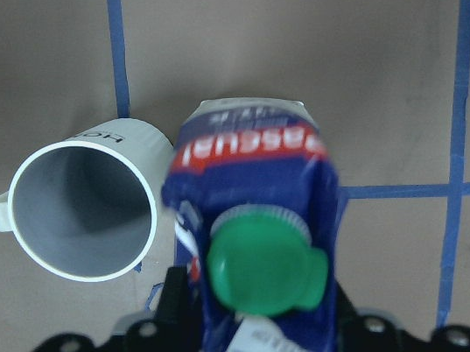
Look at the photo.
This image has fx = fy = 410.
- Please say whether the cup located at 80,205 lies to the right of the robot's hand. Reply YES or NO.
- NO.
- How far away along the pointing direction is the cup located at 80,205 from the gripper fingertips? [centimeters]
- About 13.6 centimetres.
